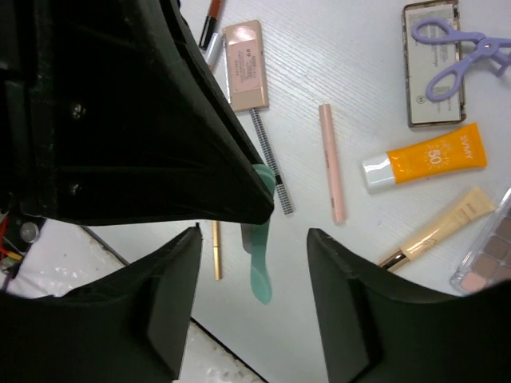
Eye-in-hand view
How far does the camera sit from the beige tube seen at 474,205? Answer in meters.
0.303 m
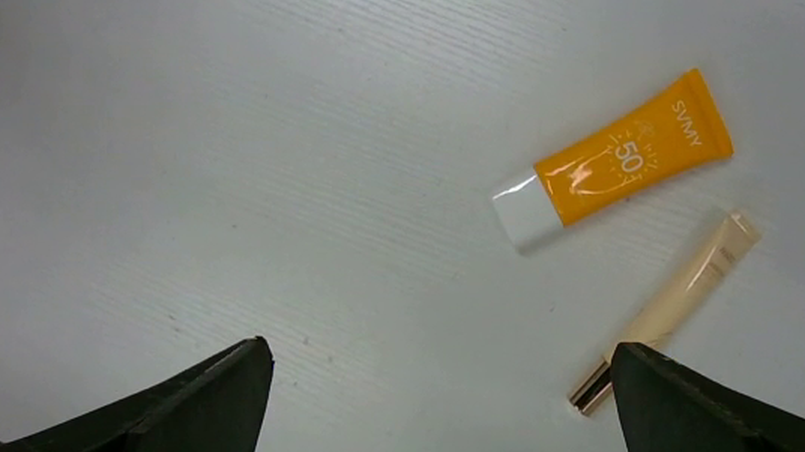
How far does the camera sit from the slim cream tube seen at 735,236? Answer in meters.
0.283 m
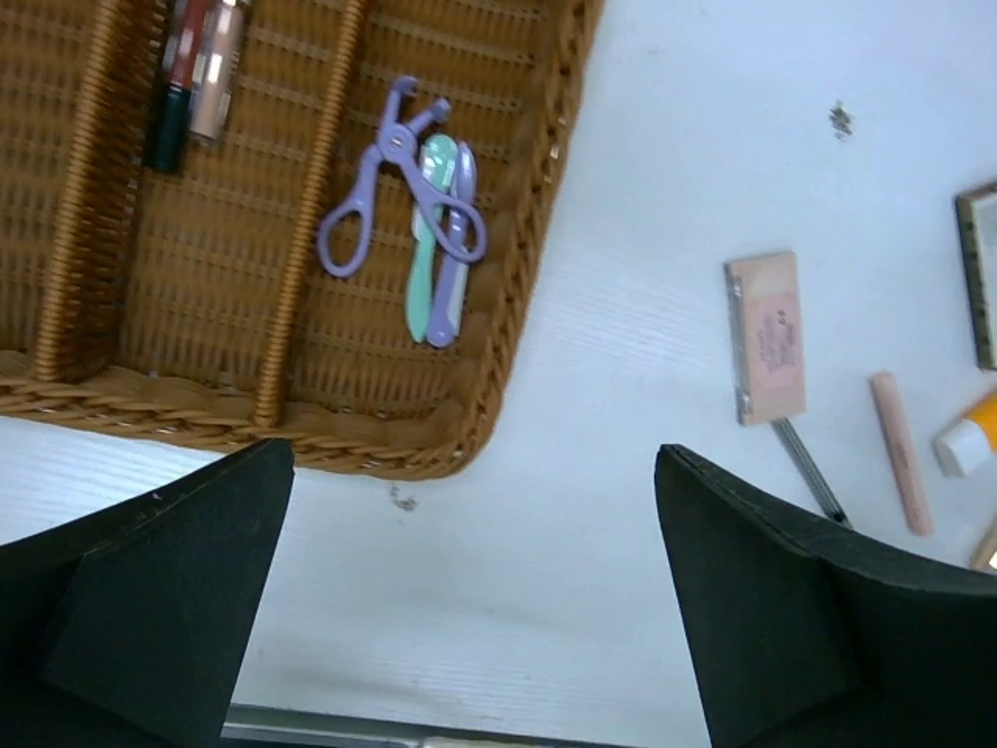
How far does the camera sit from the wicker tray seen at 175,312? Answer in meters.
0.299 m
